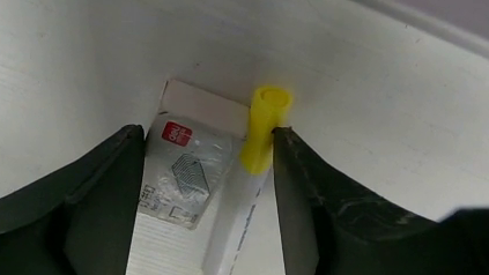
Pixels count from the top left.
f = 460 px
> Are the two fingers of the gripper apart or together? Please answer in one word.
Apart
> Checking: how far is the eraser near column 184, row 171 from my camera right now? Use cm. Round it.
The z-distance from the camera to the eraser near column 184, row 171 is 15 cm.
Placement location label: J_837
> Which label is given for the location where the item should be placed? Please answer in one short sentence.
The placement location label is J_837.
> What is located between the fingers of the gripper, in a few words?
A white block and a yellow-ended pen
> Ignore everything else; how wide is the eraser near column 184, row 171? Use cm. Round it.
The real width of the eraser near column 184, row 171 is roughly 3 cm.
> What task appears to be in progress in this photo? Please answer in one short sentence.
The gripper appears to be grasping small items on a pale surface.
